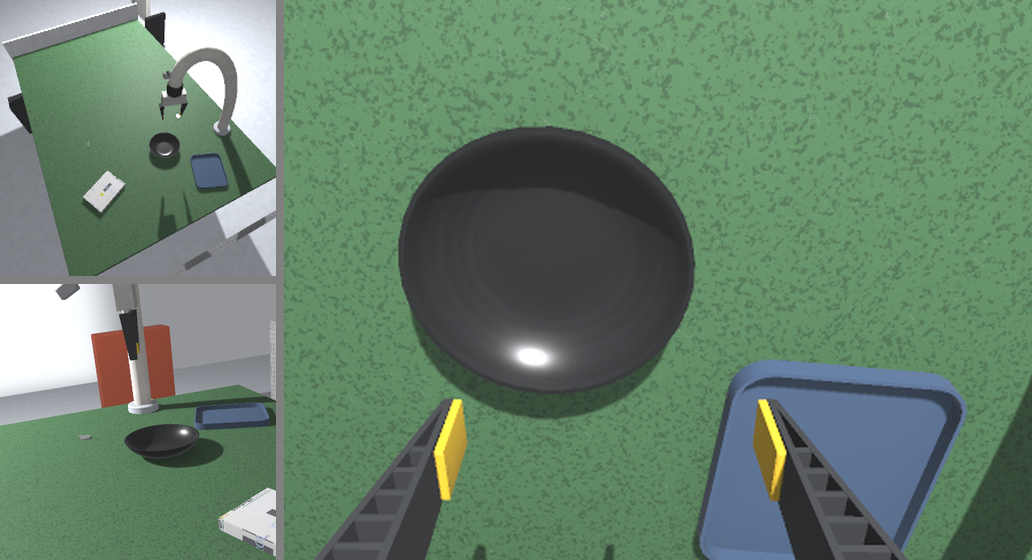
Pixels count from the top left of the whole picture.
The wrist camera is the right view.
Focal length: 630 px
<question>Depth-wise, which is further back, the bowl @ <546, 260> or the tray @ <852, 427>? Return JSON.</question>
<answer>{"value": "tray"}</answer>
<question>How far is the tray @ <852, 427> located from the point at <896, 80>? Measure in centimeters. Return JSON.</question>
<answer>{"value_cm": 22.7}</answer>
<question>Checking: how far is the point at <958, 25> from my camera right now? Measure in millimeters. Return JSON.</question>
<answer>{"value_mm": 332}</answer>
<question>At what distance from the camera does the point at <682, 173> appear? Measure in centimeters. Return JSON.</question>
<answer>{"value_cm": 35.6}</answer>
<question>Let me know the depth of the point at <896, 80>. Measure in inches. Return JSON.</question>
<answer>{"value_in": 13.4}</answer>
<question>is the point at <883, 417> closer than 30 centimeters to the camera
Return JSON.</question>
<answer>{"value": false}</answer>
